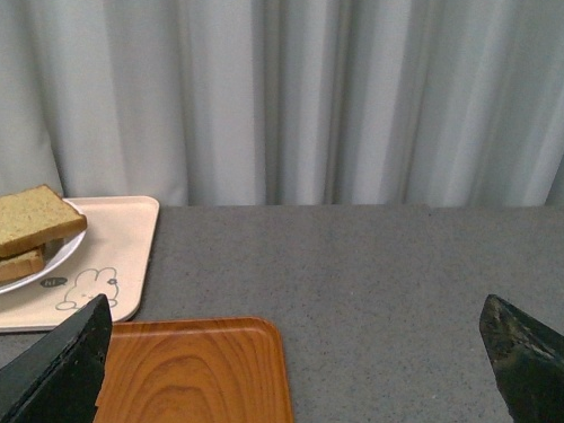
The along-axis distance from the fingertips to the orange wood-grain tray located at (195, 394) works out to 18.9 cm.
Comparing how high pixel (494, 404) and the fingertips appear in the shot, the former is lower.
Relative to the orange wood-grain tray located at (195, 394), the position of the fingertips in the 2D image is higher.
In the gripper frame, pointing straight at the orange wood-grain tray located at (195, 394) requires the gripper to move down.
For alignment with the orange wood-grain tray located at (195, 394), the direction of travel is left.
